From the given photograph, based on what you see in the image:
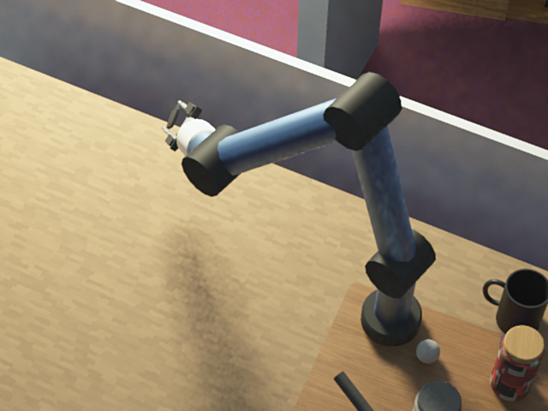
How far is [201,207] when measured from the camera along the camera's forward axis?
98.15 inches

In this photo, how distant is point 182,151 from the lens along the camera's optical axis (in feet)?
7.322

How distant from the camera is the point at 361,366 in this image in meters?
2.294

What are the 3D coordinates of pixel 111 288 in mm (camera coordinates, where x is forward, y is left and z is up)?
(2383, 302, -154)

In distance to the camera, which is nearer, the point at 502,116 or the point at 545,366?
the point at 545,366

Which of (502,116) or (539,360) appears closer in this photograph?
(539,360)

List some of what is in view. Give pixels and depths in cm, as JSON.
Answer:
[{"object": "jar", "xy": [517, 363], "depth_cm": 215.1}, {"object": "mug", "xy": [524, 293], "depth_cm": 235.0}]

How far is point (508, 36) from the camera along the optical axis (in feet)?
12.158

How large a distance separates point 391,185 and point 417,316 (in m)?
0.368

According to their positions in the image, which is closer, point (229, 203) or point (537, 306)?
point (537, 306)

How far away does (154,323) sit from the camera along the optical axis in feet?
7.681

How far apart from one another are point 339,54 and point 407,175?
751mm

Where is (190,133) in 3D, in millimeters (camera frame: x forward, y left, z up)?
(2210, 144, 125)

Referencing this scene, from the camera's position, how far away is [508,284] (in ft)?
7.556

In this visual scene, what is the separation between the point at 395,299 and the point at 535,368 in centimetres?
26.4

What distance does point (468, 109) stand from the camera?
139.55 inches

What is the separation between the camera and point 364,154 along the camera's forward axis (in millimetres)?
1992

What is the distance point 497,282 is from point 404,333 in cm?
18.8
